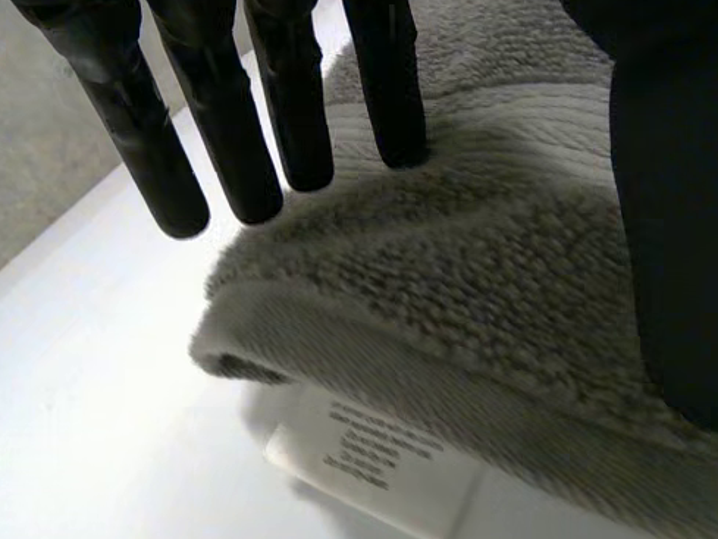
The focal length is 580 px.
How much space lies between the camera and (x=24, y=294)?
43.8 cm

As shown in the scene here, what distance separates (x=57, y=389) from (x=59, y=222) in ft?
1.353

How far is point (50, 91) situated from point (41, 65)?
26mm

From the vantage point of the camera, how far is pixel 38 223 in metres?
0.644

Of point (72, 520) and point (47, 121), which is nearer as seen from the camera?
point (72, 520)

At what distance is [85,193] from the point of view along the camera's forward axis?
65.7cm

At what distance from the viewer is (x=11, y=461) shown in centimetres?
24.5

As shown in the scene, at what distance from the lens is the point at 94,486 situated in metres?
0.198

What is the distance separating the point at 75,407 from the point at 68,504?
0.187 feet

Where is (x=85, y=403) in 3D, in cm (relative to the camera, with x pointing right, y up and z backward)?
(-11.5, -5.7, -24.5)

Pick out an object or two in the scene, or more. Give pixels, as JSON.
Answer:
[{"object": "white care label", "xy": [373, 467]}]

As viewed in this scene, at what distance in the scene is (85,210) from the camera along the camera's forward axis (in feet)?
1.868

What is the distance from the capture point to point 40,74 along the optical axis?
0.611 meters

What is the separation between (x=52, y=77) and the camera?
616 millimetres

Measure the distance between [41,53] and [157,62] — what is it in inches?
4.38

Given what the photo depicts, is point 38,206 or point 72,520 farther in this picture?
point 38,206

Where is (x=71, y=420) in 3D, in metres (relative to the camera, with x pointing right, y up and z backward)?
(-0.119, -0.063, -0.241)
